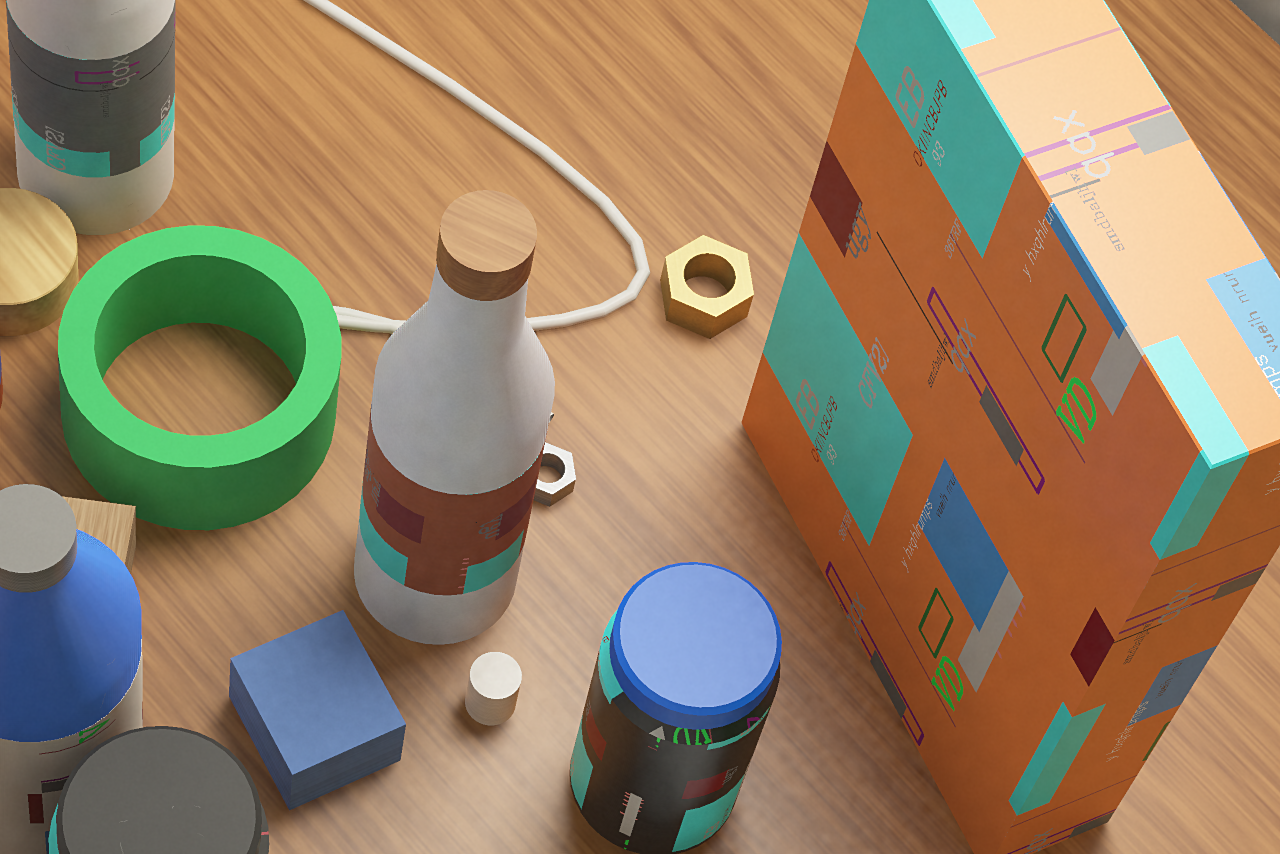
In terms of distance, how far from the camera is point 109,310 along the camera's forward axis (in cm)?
123.6

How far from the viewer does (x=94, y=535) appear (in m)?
1.199

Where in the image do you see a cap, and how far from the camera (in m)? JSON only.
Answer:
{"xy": [493, 688], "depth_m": 1.198}

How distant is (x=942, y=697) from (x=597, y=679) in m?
0.137

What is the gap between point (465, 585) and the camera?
1190 mm

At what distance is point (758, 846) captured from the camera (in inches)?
47.48

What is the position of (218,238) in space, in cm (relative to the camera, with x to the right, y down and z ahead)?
(-15.5, -6.9, 124.6)

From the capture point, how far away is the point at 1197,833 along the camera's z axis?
123.0cm

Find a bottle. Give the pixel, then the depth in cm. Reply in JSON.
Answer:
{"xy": [456, 434], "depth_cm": 110.3}

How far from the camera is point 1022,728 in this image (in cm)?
113.6

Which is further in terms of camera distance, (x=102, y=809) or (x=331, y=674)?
(x=331, y=674)

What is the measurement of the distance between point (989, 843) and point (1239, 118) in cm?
35.8

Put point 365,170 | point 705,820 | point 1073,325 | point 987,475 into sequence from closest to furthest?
1. point 1073,325
2. point 987,475
3. point 705,820
4. point 365,170

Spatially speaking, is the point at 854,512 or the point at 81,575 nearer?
the point at 81,575

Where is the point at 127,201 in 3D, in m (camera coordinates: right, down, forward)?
(-0.194, -0.085, 1.283)

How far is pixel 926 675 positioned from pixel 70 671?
0.318 metres

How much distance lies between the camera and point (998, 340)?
105.3 cm

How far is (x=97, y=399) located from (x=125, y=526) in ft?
0.153

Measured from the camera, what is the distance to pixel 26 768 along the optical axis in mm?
1082
